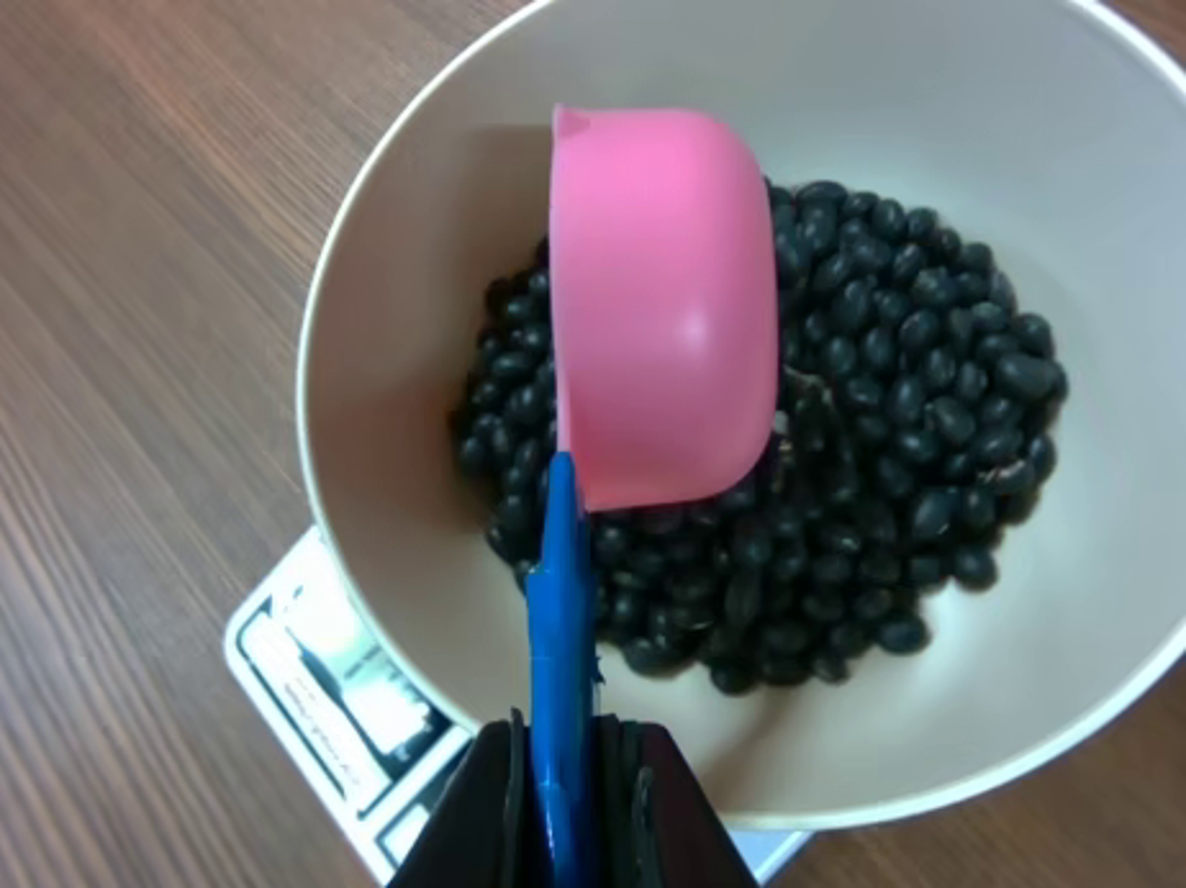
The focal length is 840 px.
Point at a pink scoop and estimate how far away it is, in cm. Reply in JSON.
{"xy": [661, 222], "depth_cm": 12.7}
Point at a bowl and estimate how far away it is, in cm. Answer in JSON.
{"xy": [997, 111], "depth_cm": 16.5}
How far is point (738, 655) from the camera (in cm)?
18.0
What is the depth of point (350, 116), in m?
0.313
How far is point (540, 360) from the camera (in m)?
0.195
